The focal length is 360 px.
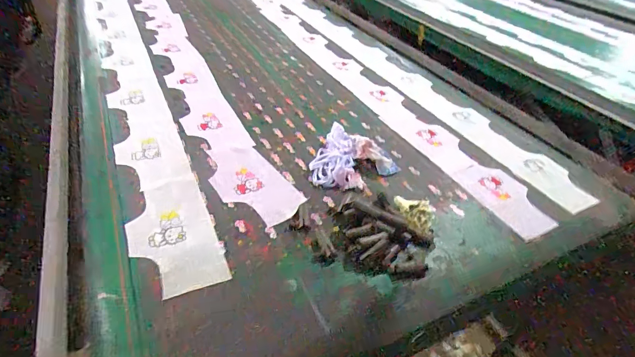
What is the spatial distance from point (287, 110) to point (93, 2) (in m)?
1.420

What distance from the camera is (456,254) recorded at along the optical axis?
2.383 ft

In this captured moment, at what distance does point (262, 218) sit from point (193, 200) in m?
0.158

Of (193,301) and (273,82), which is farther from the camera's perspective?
(273,82)

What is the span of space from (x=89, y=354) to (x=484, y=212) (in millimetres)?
810

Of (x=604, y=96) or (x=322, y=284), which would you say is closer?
(x=322, y=284)

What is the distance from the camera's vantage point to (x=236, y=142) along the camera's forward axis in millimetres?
971

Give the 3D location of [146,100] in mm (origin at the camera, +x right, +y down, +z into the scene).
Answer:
(-512, -233, 1095)

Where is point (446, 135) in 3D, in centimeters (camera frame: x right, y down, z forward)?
(38.5, -12.8, 108.7)

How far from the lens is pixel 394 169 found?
920 millimetres

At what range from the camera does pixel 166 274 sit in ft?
2.131

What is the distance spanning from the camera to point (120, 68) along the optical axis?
1285 mm

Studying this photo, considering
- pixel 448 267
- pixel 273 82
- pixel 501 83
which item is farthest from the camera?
pixel 501 83

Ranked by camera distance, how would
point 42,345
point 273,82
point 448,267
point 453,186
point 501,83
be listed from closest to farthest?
point 42,345 → point 448,267 → point 453,186 → point 273,82 → point 501,83

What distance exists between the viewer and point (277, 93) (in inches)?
47.98

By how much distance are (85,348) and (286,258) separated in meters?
0.343

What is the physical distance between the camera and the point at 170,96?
44.99 inches

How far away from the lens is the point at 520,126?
1435 mm

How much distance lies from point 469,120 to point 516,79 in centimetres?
37.1

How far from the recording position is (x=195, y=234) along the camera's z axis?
711 mm

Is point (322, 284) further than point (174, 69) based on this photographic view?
No

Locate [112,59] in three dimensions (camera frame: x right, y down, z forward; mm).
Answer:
(-740, -430, 1317)

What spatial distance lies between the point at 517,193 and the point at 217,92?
866 mm
